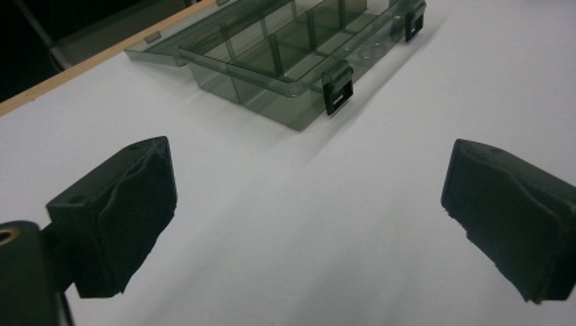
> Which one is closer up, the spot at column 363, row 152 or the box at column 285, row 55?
spot at column 363, row 152
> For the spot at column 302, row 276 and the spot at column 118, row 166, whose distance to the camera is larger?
spot at column 302, row 276
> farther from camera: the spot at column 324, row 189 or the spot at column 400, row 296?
spot at column 324, row 189
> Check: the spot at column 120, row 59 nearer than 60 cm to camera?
Yes
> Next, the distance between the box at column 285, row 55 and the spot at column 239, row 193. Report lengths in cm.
14
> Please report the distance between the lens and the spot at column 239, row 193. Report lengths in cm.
18
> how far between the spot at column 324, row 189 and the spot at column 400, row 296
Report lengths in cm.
7
